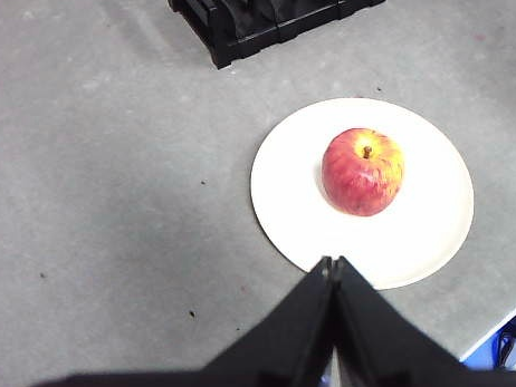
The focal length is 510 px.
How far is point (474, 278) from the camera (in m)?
0.443
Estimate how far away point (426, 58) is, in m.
0.590
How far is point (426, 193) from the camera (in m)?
0.478
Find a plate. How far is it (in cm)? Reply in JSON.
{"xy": [426, 238], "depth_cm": 45.4}
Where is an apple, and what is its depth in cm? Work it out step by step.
Pixel: (364, 173)
Edges: (362, 128), (362, 215)
Apparent size = 215 - 128 = 87 px
Actual size ~ 8.0 cm
Depth = focal length * actual size / apparent size = 510 * 8.0 / 87 = 46.9 cm
